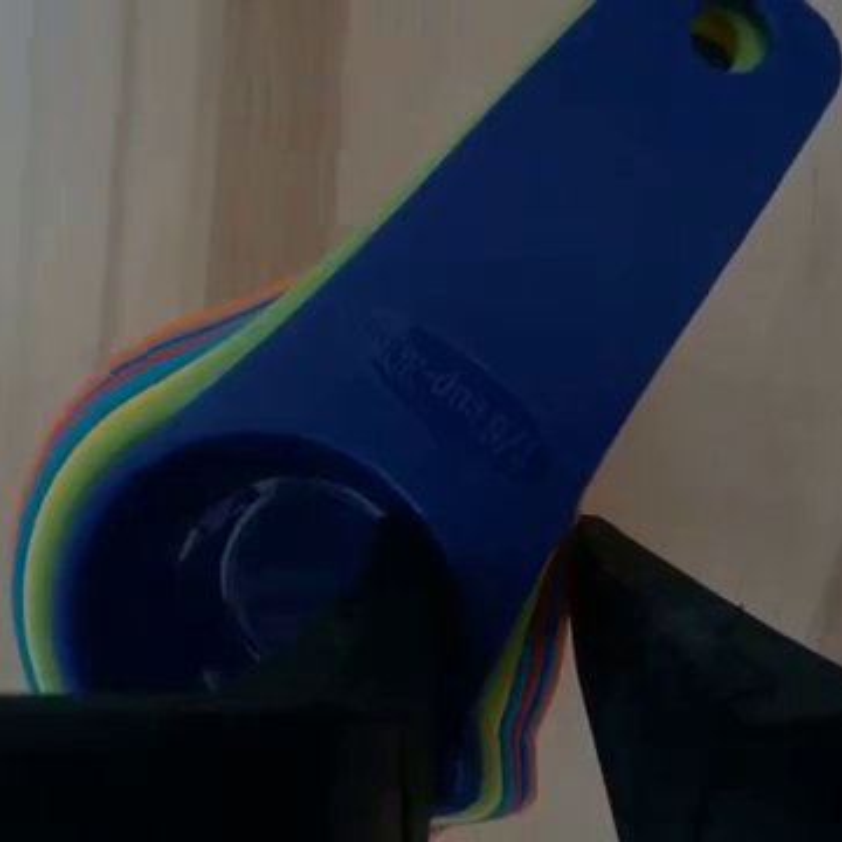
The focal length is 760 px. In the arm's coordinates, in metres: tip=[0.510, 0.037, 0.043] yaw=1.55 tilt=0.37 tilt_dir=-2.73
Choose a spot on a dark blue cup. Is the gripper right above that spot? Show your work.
Dark blue cup: at (471, 398)
Spot straight below the gripper: (521, 559)
Error right in the picture ≈ -0.002 m
Error up in the picture ≈ 0.022 m
Picture right, in the arm's axes = (cos(yaw), sin(yaw)) = (cos(1.55), sin(1.55)) = (0.021, 1.000)
Picture up, in the arm's axes = (-sin(yaw), cos(yaw)) = (-1.000, 0.021)
Move = error right * picture right + error up * picture up = -0.002 * (0.021, 1.000) + 0.022 * (-1.000, 0.021) = (-0.022, -0.002) m
New position = tip + move = (0.510, 0.037) + (-0.022, -0.002) = (0.488, 0.035) m
Length of the move = sqrt((-0.022)^2 + (-0.002)^2) = 0.022 m
Lined up (within 0.02 m)? 0.022 >= 0.02, so no
